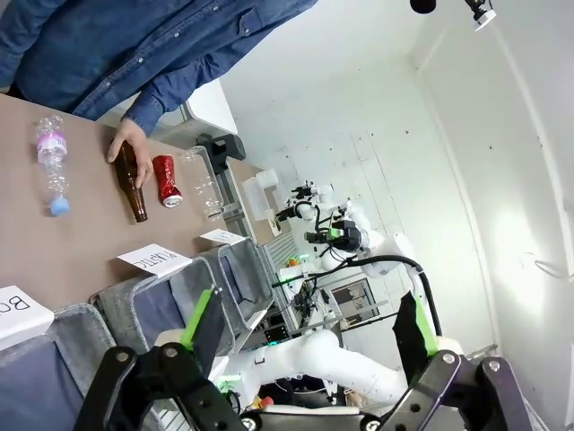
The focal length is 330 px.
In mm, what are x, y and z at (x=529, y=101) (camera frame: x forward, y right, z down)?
(1802, 1784, -878)

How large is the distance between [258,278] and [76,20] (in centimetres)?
87.2

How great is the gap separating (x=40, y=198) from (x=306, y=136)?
3.395 metres

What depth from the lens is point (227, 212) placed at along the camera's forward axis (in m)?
1.999

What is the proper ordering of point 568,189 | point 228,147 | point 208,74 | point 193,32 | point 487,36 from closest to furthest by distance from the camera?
1. point 193,32
2. point 208,74
3. point 568,189
4. point 487,36
5. point 228,147

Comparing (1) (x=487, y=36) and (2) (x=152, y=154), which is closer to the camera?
(2) (x=152, y=154)

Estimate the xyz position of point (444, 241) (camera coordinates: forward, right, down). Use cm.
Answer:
(340.2, 178.7, 24.3)

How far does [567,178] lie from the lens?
1.662 meters

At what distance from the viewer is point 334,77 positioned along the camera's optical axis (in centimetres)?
352.6

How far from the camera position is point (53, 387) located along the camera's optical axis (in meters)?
0.317

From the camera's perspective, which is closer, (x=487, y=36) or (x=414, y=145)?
(x=487, y=36)

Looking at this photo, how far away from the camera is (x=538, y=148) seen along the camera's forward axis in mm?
1896

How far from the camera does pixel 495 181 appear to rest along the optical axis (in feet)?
8.672

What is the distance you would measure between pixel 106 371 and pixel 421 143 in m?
3.801

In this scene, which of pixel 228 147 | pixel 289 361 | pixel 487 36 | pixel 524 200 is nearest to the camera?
pixel 289 361

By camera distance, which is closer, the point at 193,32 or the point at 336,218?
the point at 193,32

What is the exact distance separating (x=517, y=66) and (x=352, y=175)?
2.129 meters

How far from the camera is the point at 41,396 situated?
0.293m

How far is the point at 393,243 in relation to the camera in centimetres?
99.1

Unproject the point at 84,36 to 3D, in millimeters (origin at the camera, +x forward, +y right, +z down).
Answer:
(425, -353, -322)

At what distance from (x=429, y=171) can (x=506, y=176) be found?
1.046m

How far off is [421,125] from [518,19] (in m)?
1.915

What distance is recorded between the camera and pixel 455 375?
0.273 ft
